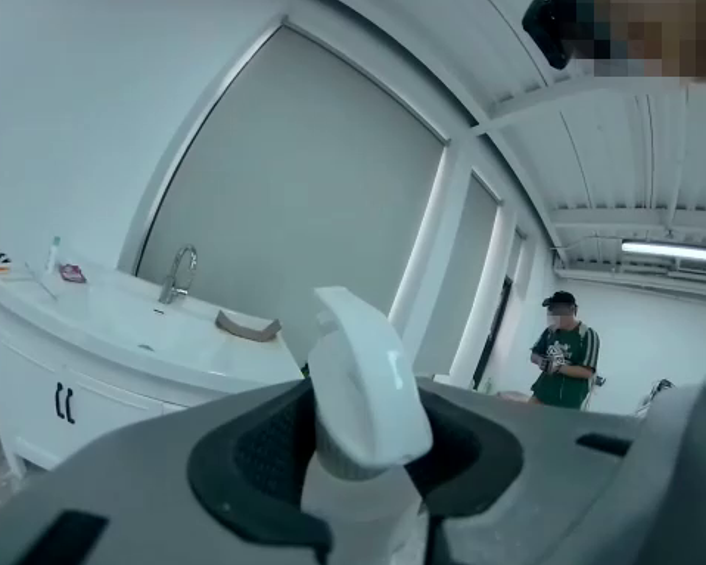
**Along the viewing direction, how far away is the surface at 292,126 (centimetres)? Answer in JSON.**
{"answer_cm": 108.9}

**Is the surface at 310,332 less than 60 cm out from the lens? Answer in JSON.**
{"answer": false}

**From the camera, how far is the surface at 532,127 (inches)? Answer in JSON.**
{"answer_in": 55.5}

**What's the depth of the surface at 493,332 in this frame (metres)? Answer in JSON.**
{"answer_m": 2.555}

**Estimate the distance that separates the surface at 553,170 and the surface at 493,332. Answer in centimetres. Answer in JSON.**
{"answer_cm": 204.9}

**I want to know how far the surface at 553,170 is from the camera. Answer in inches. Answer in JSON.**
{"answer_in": 67.7}

